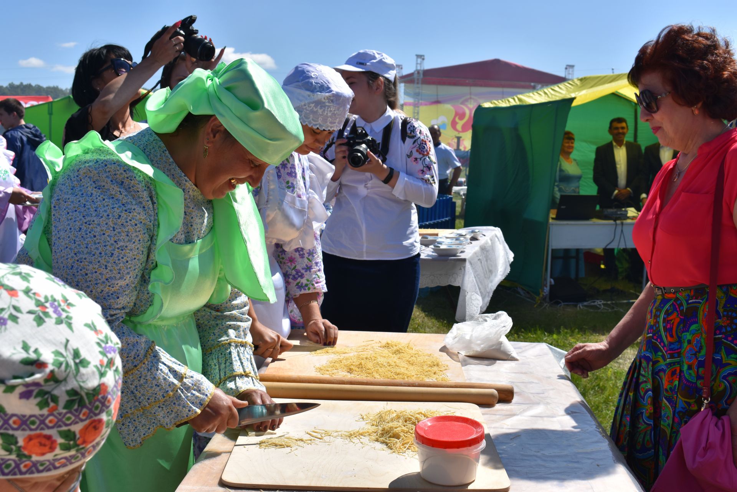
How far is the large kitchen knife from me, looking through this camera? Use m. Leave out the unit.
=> 1.94
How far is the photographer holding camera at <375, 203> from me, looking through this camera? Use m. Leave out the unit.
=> 3.34
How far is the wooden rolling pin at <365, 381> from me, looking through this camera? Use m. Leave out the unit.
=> 2.18
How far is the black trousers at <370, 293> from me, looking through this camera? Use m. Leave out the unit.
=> 3.29
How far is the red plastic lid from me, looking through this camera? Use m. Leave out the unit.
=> 1.81
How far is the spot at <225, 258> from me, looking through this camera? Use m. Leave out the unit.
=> 2.00
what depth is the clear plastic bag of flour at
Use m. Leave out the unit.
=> 2.45
